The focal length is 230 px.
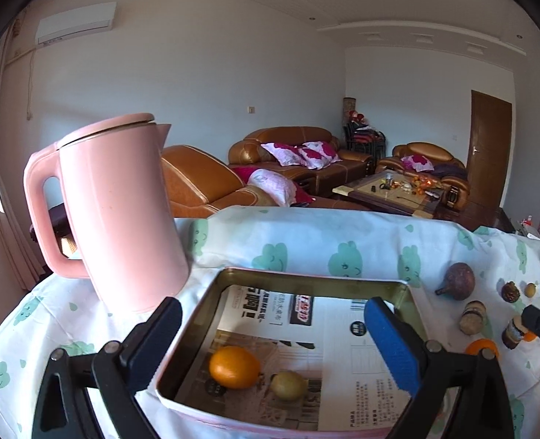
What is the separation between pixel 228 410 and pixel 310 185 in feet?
7.194

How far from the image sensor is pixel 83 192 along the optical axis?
0.159 meters

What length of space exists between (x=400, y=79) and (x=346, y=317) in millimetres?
4675

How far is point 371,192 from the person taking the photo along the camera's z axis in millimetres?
1602

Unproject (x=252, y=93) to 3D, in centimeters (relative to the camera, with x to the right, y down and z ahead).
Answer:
(-22.6, -160.9, 254.5)

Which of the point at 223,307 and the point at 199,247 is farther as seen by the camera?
the point at 199,247

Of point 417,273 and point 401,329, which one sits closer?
point 401,329

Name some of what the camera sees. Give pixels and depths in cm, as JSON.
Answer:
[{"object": "metal tray", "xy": [308, 282], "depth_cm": 21.7}, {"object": "pink kettle", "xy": [121, 220], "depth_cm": 18.6}, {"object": "yellowish fruit", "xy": [288, 385], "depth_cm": 13.1}, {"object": "small orange", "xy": [235, 367], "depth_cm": 13.6}]

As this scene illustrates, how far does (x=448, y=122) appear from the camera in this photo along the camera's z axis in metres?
2.800

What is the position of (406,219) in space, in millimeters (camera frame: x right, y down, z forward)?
(194, -3, 280)

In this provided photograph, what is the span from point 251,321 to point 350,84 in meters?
4.959

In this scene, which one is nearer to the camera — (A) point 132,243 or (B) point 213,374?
(B) point 213,374

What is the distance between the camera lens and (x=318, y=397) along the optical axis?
0.440 feet

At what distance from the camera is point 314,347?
182 millimetres

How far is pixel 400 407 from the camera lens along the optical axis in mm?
109

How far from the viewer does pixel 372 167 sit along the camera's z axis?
3.347m

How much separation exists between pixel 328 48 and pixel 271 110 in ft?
6.923

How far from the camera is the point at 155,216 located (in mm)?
221
